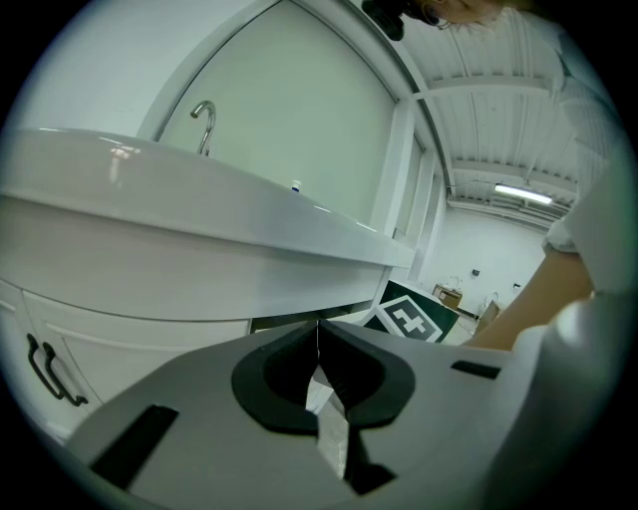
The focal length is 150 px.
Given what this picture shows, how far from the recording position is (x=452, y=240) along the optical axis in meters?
2.727

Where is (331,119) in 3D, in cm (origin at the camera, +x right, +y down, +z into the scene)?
(9.8, -86.4, 77.3)

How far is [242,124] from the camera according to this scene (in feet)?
1.700

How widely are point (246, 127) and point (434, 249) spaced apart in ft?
11.636

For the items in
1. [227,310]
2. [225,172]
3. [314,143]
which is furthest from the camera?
[314,143]

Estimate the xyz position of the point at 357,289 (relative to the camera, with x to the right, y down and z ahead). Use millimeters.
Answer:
(80, 71, 282)

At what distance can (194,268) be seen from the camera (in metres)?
0.105

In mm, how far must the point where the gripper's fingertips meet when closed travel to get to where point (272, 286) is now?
78

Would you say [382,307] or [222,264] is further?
[382,307]

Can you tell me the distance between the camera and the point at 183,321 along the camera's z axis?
110mm

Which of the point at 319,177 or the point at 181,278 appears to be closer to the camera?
the point at 181,278

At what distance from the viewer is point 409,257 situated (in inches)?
12.85

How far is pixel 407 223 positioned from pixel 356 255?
2.064 metres

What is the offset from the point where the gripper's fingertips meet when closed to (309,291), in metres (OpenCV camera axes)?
(-0.017, -0.001, 0.091)

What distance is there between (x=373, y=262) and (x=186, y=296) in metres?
0.234

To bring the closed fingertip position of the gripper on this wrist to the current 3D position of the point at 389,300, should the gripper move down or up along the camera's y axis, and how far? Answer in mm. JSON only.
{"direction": "down", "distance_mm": 112}

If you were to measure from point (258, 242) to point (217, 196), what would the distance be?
1.70 inches

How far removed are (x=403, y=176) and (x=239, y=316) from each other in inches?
62.09

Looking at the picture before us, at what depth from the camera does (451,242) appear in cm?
274.3

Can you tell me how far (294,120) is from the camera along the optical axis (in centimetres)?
65.1

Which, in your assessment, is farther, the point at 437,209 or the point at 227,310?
the point at 437,209

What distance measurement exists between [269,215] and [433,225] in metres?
2.950

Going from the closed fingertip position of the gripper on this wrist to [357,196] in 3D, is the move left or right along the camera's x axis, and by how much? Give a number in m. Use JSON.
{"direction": "right", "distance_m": 0.310}

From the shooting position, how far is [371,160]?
109.7 centimetres

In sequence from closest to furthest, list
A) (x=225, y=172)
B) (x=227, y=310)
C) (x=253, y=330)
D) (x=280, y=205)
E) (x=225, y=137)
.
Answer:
(x=225, y=172) < (x=280, y=205) < (x=227, y=310) < (x=253, y=330) < (x=225, y=137)

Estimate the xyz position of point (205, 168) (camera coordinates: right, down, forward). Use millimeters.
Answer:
(-67, -51, 72)

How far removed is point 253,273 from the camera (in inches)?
5.58
